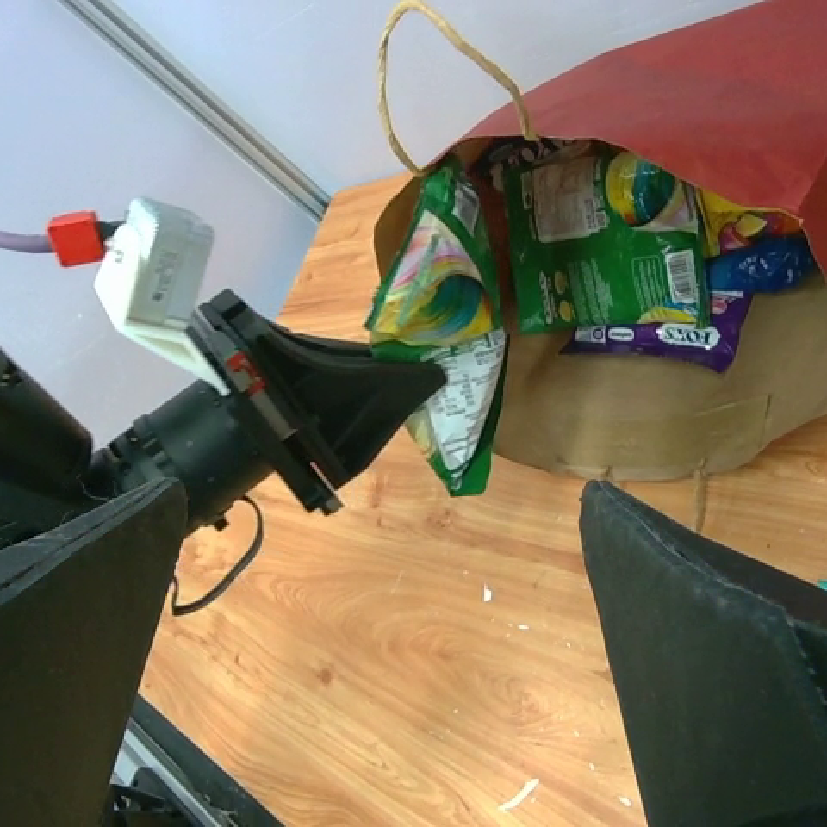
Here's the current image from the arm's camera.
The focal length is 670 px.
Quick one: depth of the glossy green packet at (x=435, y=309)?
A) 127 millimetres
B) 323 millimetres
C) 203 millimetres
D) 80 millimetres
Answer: B)
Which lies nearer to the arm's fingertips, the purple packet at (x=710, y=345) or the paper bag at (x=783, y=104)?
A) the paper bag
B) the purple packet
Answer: A)
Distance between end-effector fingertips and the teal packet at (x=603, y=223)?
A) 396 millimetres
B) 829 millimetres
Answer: A)
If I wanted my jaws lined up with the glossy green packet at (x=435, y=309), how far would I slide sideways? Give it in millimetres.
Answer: right 19 millimetres
